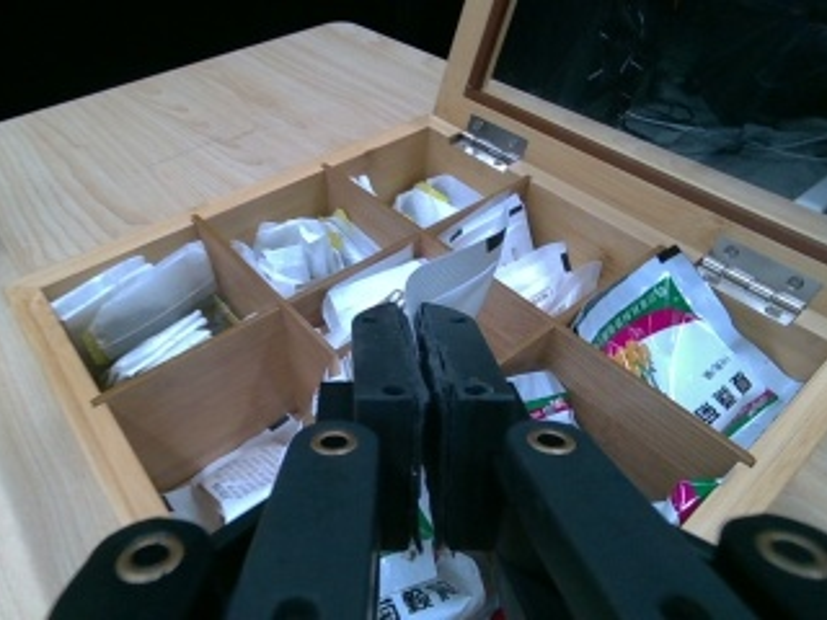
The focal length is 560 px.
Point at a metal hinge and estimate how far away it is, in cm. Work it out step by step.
Pixel: (758, 280)
Opposite edges: (745, 303), (767, 259)
Size in pixels = √((767 − 745)² + (303 − 259)²) = 49 px
Actual size ≈ 1.9 cm
Depth = focal length × actual size ÷ size in pixels = 560 × 1.9 ÷ 49 = 21.7 cm
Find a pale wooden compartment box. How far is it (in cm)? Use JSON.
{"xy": [621, 200], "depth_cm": 24.7}
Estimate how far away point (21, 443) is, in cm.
25.3
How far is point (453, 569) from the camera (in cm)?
14.5
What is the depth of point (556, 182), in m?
0.263
